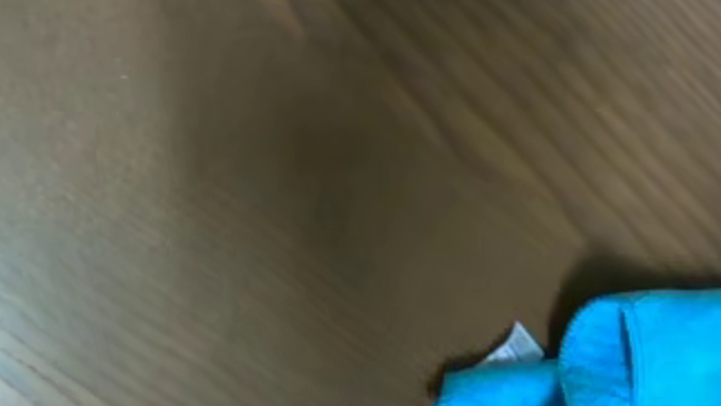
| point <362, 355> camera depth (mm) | 305 |
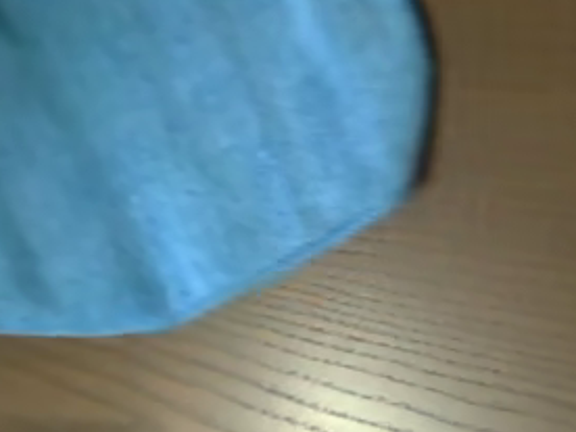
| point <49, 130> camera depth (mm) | 277 |
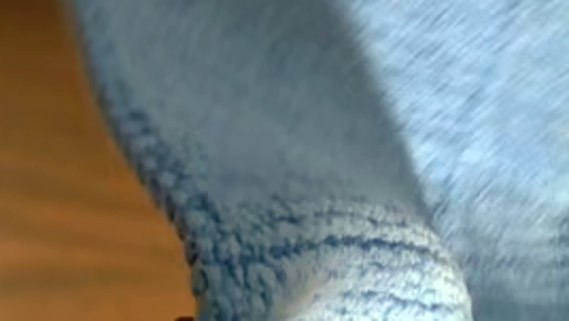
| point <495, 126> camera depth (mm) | 210 |
